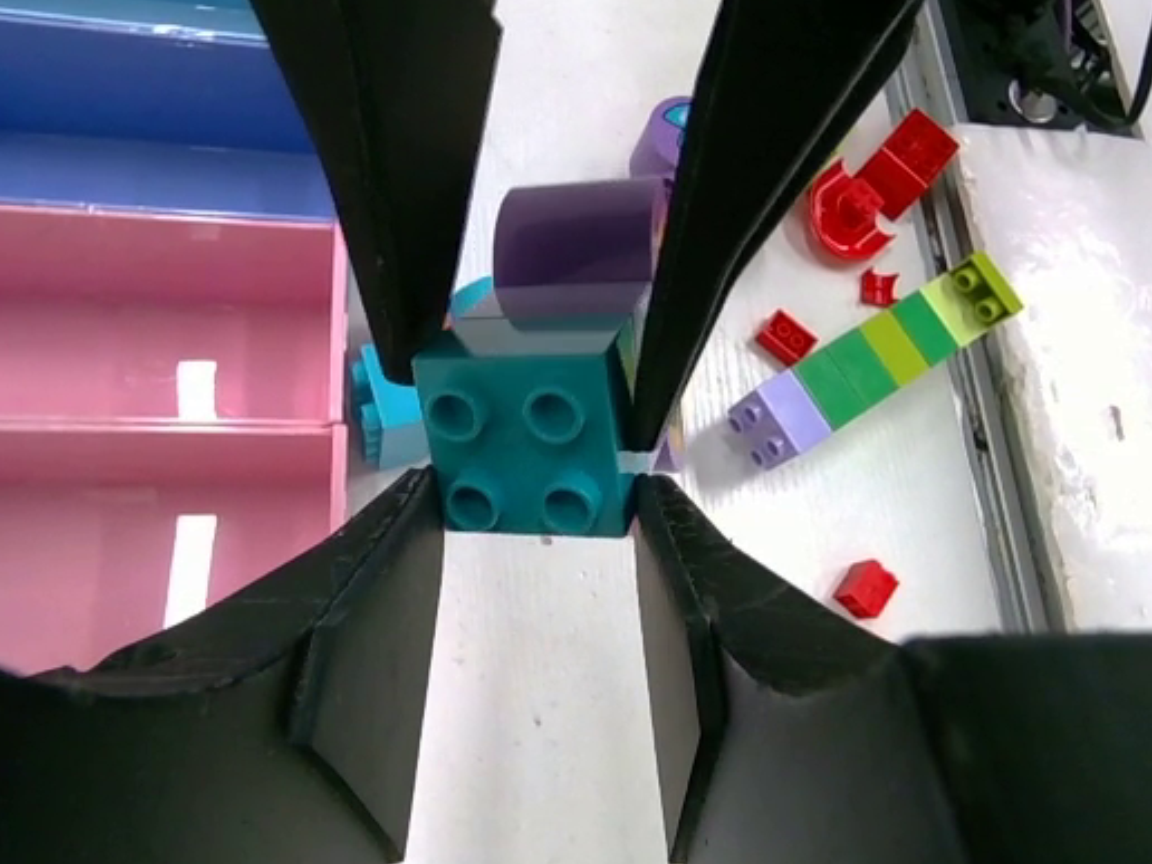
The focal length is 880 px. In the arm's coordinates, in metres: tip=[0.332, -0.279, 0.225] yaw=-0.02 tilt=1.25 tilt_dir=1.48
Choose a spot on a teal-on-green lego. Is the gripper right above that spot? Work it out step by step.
Teal-on-green lego: pixel (525, 405)
Where the gripper would land: (534, 491)
Gap right in the picture ≈ -0.005 m
Gap up in the picture ≈ 0.008 m
Picture right, in the arm's axes = (cos(yaw), sin(yaw)) = (cos(-0.02), sin(-0.02)) = (1.000, -0.020)
Picture up, in the arm's axes = (-sin(yaw), cos(yaw)) = (0.020, 1.000)
Move = gap right · picture right + gap up · picture up = -0.005 · (1.000, -0.020) + 0.008 · (0.020, 1.000) = (-0.005, 0.008) m
New position = tip + move = (0.332, -0.279) + (-0.005, 0.008) = (0.327, -0.271) m
Distance to move = √((-0.005)² + 0.008²) = 0.009 m
Lined up (within 0.02 m)? 0.009 < 0.02, so yes
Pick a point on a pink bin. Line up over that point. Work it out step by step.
Pink bin: pixel (99, 396)
Where the gripper would land: (534, 491)
Gap right in the picture ≈ -0.142 m
Gap up in the picture ≈ 0.082 m
Picture right, in the arm's axes = (cos(yaw), sin(yaw)) = (cos(-0.02), sin(-0.02)) = (1.000, -0.020)
Picture up, in the arm's axes = (-sin(yaw), cos(yaw)) = (0.020, 1.000)
Move = gap right · picture right + gap up · picture up = -0.142 · (1.000, -0.020) + 0.082 · (0.020, 1.000) = (-0.140, 0.085) m
New position = tip + move = (0.332, -0.279) + (-0.140, 0.085) = (0.192, -0.194) m
Distance to move = √((-0.140)² + 0.085²) = 0.164 m
Lined up before moving (within 0.02 m)? 0.164 ≥ 0.02, so no
